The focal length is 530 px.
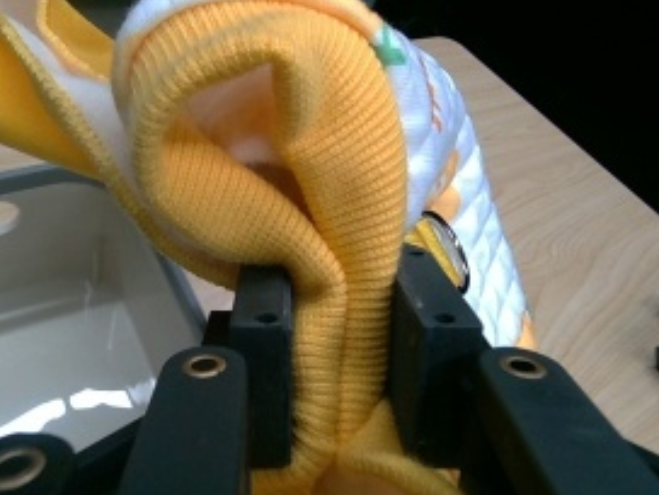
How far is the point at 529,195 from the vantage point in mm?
519

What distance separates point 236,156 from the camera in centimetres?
8.9

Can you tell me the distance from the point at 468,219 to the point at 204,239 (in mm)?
68

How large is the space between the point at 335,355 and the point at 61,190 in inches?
8.64

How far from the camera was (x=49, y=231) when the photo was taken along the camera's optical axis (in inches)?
10.51

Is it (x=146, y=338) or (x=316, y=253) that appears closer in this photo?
(x=316, y=253)

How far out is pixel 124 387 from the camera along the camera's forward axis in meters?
0.277

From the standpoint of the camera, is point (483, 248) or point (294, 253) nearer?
point (294, 253)

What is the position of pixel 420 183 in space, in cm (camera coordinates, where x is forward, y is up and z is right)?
(9.9, 1.2, 1.7)

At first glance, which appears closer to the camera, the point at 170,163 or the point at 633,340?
the point at 170,163

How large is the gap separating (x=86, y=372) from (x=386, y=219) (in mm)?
246

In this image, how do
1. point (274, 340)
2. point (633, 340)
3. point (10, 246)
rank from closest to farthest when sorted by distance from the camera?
point (274, 340)
point (10, 246)
point (633, 340)

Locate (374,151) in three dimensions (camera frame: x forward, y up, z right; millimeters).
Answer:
(81, 15, 7)

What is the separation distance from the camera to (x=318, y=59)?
0.076m

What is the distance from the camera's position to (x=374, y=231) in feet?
0.283

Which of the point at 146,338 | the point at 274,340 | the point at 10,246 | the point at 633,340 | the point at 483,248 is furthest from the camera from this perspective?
the point at 633,340

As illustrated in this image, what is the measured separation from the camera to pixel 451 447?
8.1 centimetres

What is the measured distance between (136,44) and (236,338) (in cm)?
4.6

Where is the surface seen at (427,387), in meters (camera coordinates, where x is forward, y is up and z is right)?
(0.077, -0.020, 0.014)

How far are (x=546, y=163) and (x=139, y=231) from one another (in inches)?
17.78

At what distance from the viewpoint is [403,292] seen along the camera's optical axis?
0.278 feet

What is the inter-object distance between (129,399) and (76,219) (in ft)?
0.330

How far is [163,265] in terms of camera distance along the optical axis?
0.237 meters
